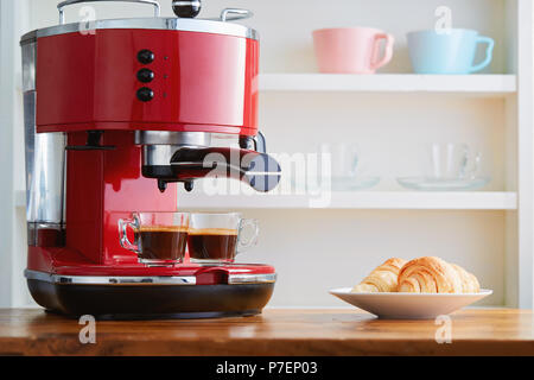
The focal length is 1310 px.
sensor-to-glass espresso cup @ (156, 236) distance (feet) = 4.5
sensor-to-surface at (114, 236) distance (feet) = 4.7
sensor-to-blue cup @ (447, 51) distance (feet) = 6.7
